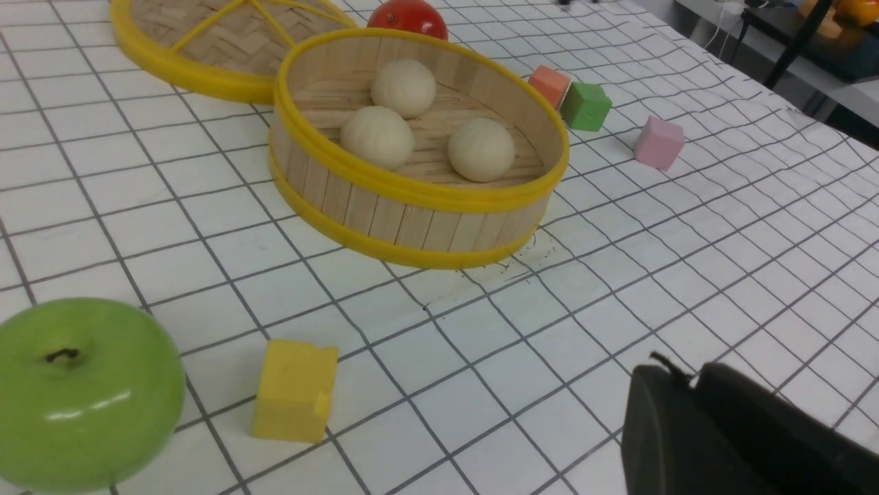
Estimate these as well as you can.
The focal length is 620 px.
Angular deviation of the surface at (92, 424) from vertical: 38 deg
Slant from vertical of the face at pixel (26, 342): 82 deg
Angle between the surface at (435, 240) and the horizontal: 87 deg
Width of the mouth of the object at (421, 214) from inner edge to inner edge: 8.4 inches
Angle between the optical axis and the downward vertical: 51 deg
